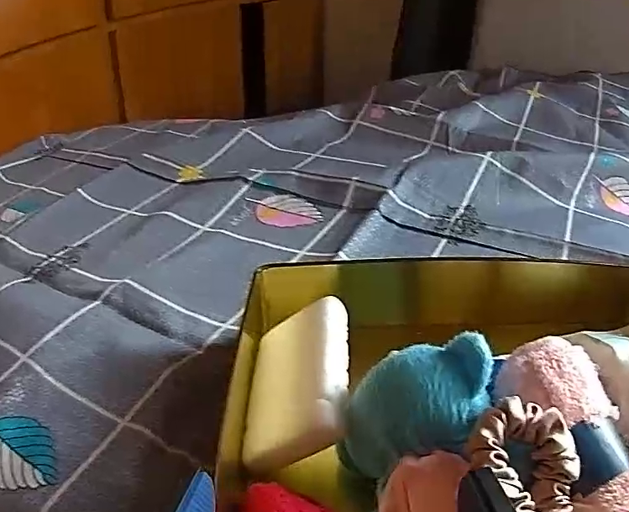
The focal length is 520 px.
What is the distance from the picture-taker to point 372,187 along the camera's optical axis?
0.482 metres

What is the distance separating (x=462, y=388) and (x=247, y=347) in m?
0.120

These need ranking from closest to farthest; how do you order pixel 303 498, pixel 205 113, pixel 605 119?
pixel 303 498 → pixel 605 119 → pixel 205 113

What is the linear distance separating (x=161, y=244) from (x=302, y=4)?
42.43 inches

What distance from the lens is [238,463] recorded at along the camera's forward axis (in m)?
0.225

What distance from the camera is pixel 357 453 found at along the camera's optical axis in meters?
0.221

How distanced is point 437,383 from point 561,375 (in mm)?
59

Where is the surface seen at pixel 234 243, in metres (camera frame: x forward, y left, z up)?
(0.448, 0.069, 0.012)

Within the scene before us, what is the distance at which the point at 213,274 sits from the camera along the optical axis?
41.1cm

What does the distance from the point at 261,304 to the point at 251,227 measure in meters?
0.169

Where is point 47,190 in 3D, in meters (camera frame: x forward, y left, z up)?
(0.582, 0.331, 0.092)

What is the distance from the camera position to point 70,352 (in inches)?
12.89

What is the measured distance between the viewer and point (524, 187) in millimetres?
504

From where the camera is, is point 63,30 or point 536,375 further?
point 63,30

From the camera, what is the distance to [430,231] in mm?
450

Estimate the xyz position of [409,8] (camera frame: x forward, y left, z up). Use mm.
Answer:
(1116, -215, 595)

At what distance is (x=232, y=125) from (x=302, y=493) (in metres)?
0.563

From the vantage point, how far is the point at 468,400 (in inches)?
8.04

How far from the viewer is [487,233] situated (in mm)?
444

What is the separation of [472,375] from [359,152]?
0.439m

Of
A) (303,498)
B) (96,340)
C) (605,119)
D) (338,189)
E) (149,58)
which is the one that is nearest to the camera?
(303,498)

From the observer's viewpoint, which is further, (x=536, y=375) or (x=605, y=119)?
(x=605, y=119)
